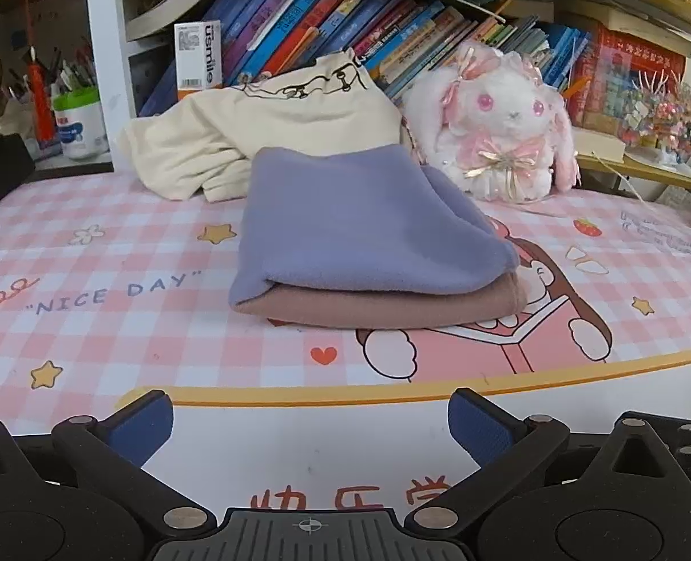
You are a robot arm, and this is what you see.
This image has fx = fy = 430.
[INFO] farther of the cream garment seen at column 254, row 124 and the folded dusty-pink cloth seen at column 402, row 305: The cream garment.
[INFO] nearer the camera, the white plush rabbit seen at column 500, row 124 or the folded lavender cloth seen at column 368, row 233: The folded lavender cloth.
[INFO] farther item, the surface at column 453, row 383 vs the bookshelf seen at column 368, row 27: The bookshelf seen at column 368, row 27.
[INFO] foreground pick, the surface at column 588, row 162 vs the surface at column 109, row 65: The surface at column 109, row 65.
